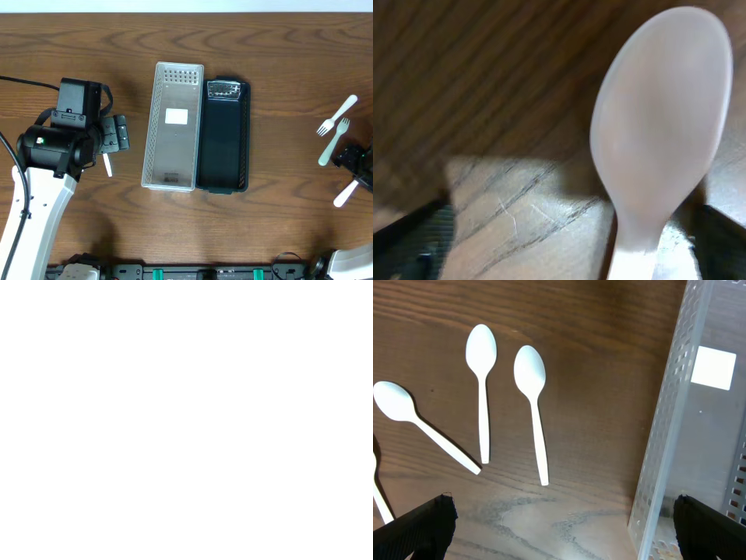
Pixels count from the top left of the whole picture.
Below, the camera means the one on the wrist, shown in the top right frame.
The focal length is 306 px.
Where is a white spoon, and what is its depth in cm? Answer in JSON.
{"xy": [662, 126], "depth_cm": 7.8}
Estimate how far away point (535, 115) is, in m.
0.08
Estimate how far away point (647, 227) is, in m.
0.09
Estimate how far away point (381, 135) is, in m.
0.09
